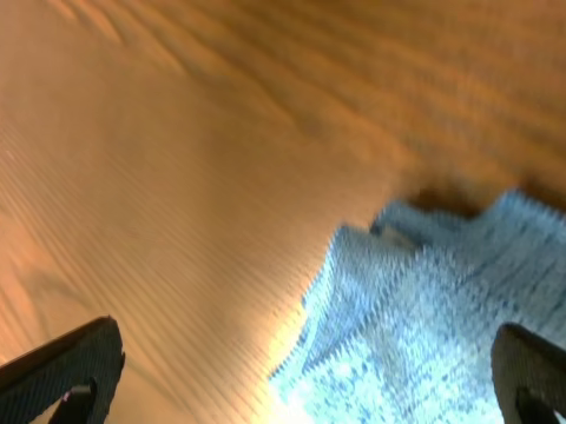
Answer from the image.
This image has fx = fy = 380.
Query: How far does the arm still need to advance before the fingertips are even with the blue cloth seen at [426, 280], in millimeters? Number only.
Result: 32
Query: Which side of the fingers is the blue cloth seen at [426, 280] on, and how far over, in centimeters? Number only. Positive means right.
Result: +4.0
